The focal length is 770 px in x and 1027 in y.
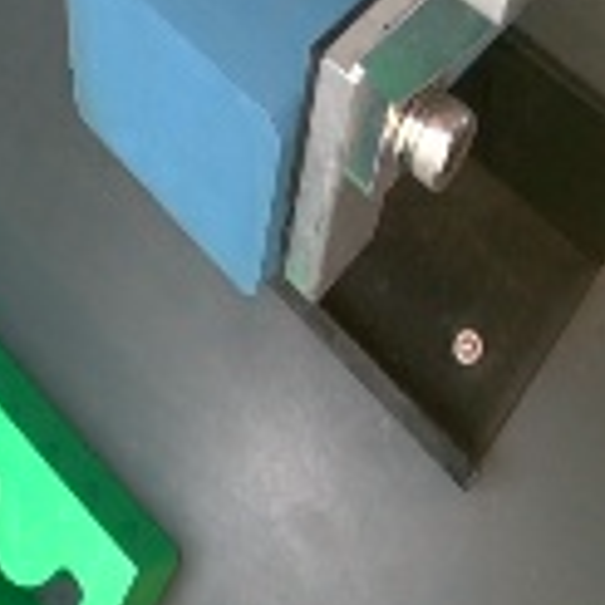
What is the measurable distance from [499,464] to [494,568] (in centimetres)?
2.9

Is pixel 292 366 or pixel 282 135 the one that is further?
pixel 292 366

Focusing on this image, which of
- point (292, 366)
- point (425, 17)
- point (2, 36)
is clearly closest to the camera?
point (425, 17)

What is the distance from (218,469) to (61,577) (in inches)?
3.18

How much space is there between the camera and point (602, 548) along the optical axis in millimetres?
296

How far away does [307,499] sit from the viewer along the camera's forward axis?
31.7 cm

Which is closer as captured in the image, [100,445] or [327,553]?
[327,553]

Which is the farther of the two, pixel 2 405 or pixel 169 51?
pixel 2 405

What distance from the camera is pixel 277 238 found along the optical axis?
130 millimetres

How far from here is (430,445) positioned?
247 millimetres

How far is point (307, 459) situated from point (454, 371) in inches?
2.49

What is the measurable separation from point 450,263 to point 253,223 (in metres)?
0.19

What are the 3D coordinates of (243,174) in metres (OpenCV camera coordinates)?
(-0.010, -0.015, 0.124)

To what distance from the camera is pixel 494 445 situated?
307mm

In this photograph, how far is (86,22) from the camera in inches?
5.41

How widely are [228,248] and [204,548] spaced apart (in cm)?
20.7

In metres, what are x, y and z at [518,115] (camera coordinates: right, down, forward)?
(0.076, -0.051, 0.294)

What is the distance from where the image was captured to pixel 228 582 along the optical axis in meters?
0.32

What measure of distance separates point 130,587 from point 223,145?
189mm

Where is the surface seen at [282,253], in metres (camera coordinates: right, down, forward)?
(-0.004, -0.006, 0.133)

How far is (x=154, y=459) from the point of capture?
330mm

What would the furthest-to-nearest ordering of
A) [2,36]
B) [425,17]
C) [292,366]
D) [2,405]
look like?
[2,36], [292,366], [2,405], [425,17]

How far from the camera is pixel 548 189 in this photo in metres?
0.30
